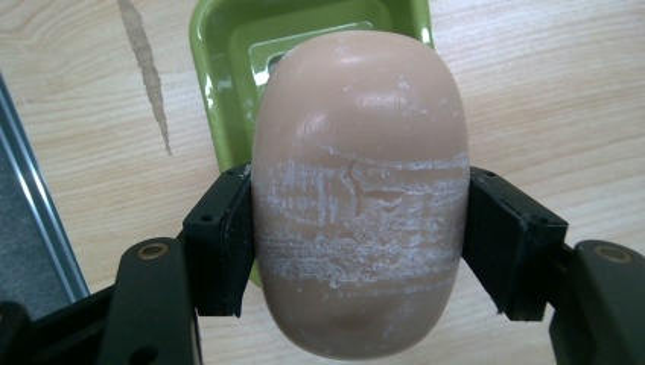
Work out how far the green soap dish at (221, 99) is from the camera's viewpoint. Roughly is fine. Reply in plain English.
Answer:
Close to 134 millimeters.
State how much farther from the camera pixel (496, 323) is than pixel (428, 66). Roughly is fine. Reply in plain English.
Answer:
Pixel (496, 323) is farther by 100 millimeters.
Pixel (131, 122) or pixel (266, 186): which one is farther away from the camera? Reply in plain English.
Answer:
Pixel (131, 122).
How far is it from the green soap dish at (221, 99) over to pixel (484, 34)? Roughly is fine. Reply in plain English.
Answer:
About 127 millimeters apart.
